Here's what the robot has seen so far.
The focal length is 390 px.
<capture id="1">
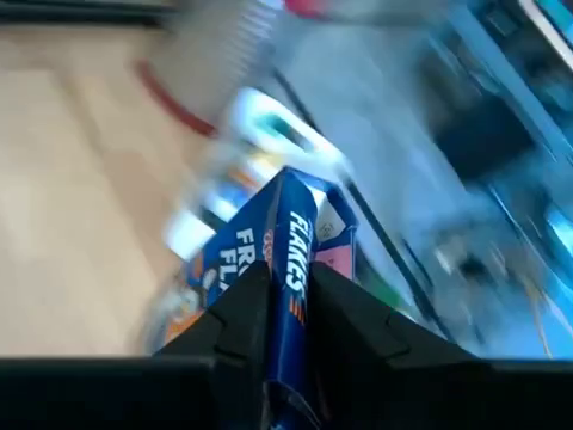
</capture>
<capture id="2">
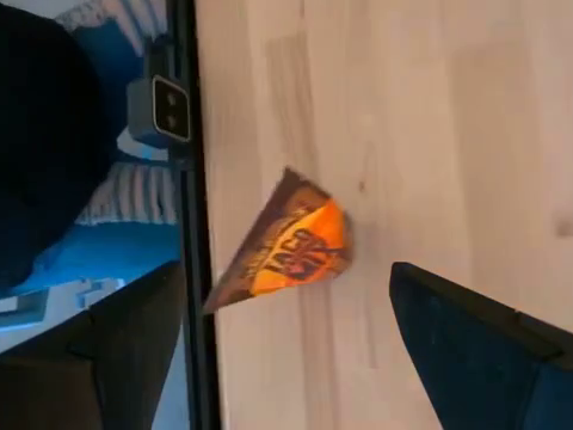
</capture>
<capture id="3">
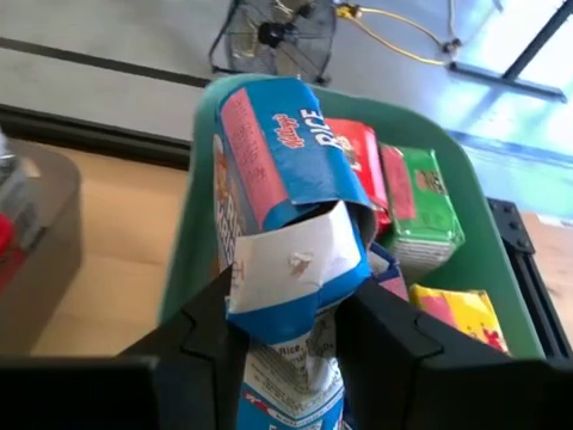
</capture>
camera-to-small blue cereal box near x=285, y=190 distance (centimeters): 8
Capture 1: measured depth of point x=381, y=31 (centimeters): 302
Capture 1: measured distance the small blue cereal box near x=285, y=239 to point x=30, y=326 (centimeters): 27
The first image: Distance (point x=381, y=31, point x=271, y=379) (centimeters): 336
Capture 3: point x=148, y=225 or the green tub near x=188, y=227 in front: green tub near x=188, y=227
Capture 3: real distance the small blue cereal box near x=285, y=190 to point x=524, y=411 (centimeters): 6
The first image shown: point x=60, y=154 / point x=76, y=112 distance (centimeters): 5
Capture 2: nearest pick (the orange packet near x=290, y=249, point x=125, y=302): point x=125, y=302
